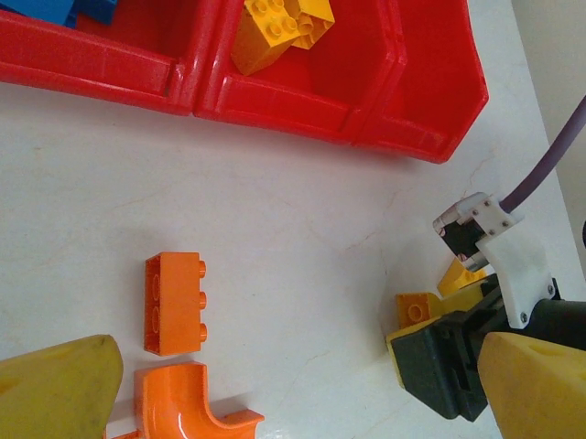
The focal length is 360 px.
Operator: Rotate the picture so its left edge becomes the top. Is the curved orange lego located at (171, 409) now below or above the block located at (312, 14)?
Robot: above
Operator: From the camera's view, which way should the gripper move to get away from the curved orange lego located at (171, 409): left or right?
Robot: right
Operator: Measuring distance in pixels from the image's bottom edge, which of the curved orange lego located at (171, 409) or the block located at (312, 14) is closer?
Robot: the curved orange lego
Operator: Scanning upward from the bottom edge of the image, which of the block located at (312, 14) or the curved orange lego located at (171, 409) do you hit last?
Robot: the block
